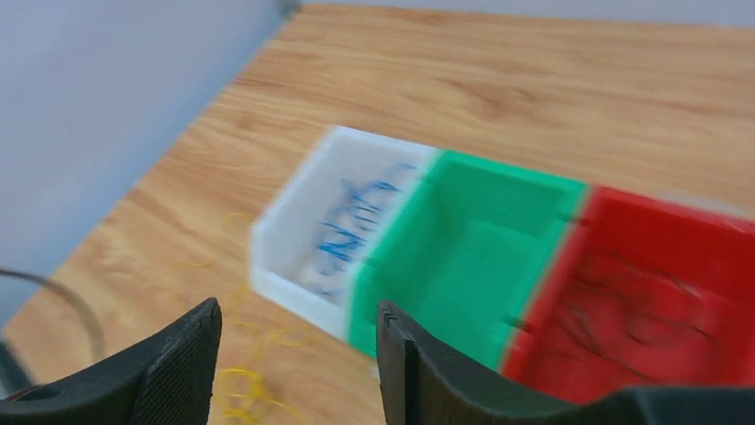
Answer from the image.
**If I flick the red plastic bin at (651, 308) sideways toward whichever left-or-right border of the image is farthest, does it go left or right?**
left

**Hit the red plastic bin at (651, 308) from its left side, as seen in the image: would it move toward the picture's middle?**
no

